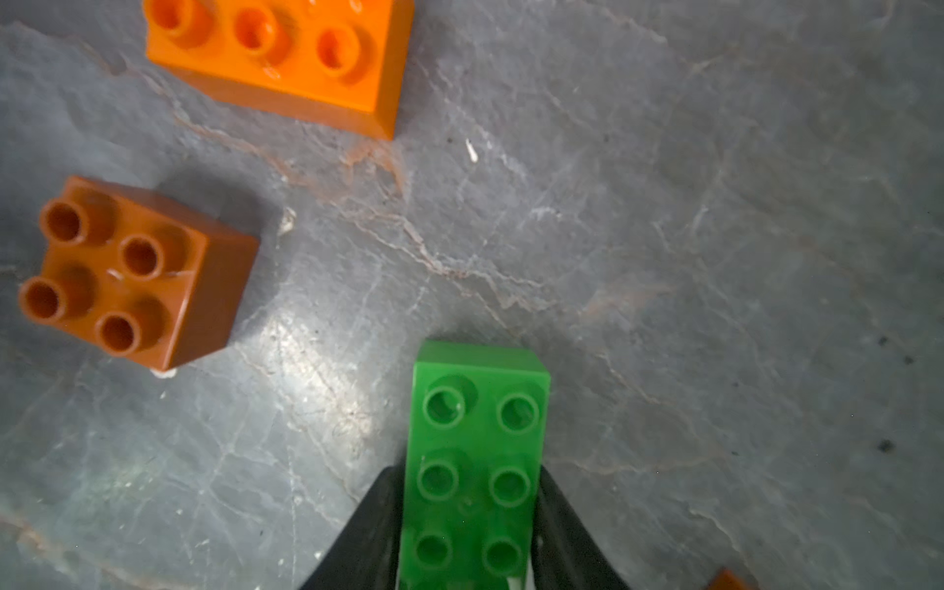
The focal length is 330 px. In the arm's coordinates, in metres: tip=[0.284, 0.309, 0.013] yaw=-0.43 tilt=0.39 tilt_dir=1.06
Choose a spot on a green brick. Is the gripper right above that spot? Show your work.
Green brick: pixel (480, 409)
Going straight down, the gripper lands at: (464, 482)
Gap right in the picture ≈ 0.003 m
Gap up in the picture ≈ 0.028 m
Picture right, in the arm's axes = (cos(yaw), sin(yaw)) = (cos(-0.43), sin(-0.43)) = (0.909, -0.417)
Picture up, in the arm's axes = (-sin(yaw), cos(yaw)) = (0.417, 0.909)
Move = gap right × picture right + gap up × picture up = 0.003 × (0.909, -0.417) + 0.028 × (0.417, 0.909) = (0.014, 0.024) m
Goal = tip + move = (0.284, 0.309) + (0.014, 0.024) = (0.298, 0.333) m
Distance to move = √(0.014² + 0.024²) = 0.028 m
Lined up (within 0.02 m)? 0.028 ≥ 0.02, so no
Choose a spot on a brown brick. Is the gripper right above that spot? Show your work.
Brown brick: pixel (138, 274)
Going straight down, the gripper lands at: (464, 482)
Gap right in the picture ≈ -0.069 m
Gap up in the picture ≈ 0.056 m
Picture right, in the arm's axes = (cos(yaw), sin(yaw)) = (cos(-0.43), sin(-0.43)) = (0.909, -0.417)
Picture up, in the arm's axes = (-sin(yaw), cos(yaw)) = (0.417, 0.909)
Move = gap right × picture right + gap up × picture up = -0.069 × (0.909, -0.417) + 0.056 × (0.417, 0.909) = (-0.039, 0.080) m
Goal = tip + move = (0.284, 0.309) + (-0.039, 0.080) = (0.245, 0.389) m
Distance to move = √((-0.039)² + 0.080²) = 0.089 m
Lined up (within 0.02 m)? 0.089 ≥ 0.02, so no
